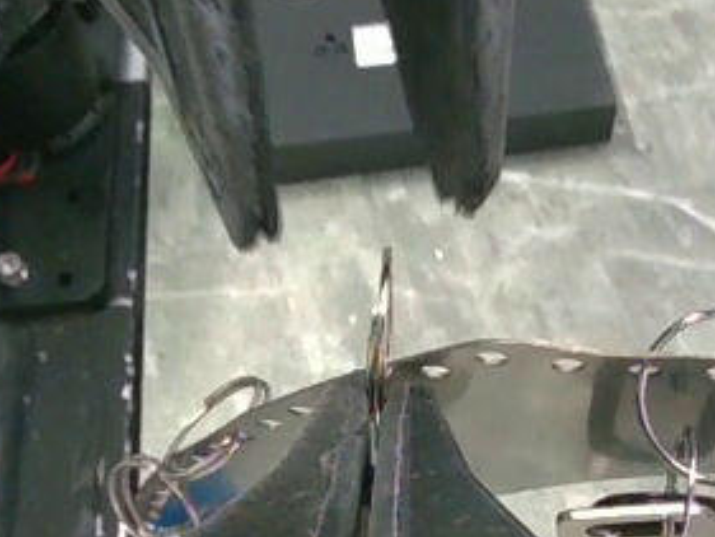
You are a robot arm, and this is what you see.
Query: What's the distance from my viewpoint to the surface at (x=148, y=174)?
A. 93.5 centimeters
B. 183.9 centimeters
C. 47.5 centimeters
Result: C. 47.5 centimeters
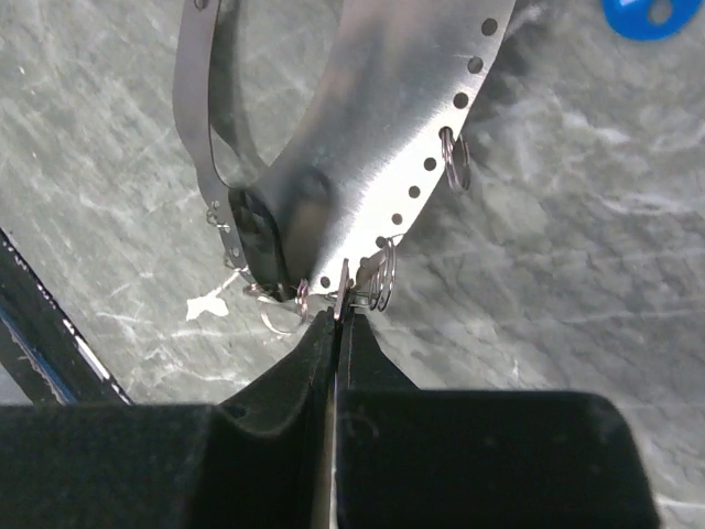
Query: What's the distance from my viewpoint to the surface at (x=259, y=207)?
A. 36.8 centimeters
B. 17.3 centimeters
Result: B. 17.3 centimeters
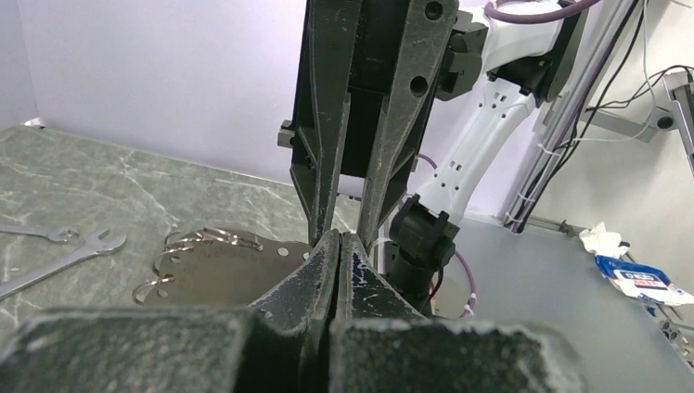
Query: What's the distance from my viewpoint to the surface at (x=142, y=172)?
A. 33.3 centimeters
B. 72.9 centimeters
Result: B. 72.9 centimeters
